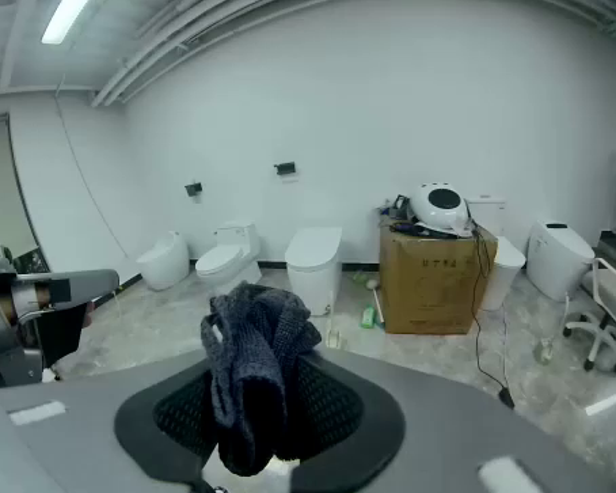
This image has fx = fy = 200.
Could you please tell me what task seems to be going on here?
The gripper seems to be holding and moving a dark knitted cloth in a room with several toilets.
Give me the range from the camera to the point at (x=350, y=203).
Roughly 6.2ft from the viewpoint.
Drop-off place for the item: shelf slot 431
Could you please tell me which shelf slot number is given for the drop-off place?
The drop-off place is shelf slot 431.
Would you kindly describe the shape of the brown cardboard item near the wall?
Boxy, with rectangular sides
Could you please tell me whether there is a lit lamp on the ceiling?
Yes, there is one.
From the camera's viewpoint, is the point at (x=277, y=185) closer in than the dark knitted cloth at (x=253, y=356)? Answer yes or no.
no
